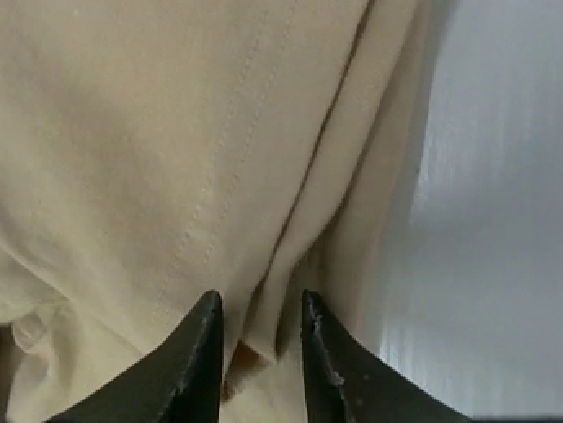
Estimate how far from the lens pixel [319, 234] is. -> Roughly 0.15 meters from the viewpoint.
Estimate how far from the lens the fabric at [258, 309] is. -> Roughly 0.15 meters from the viewpoint.
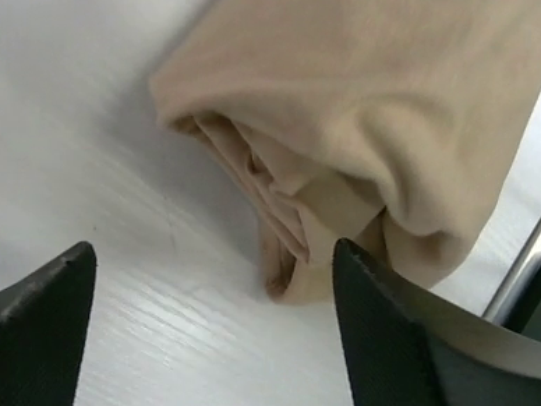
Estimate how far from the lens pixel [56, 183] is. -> Roughly 0.19 meters from the viewpoint.
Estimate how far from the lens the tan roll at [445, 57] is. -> Roughly 0.17 meters from the viewpoint.
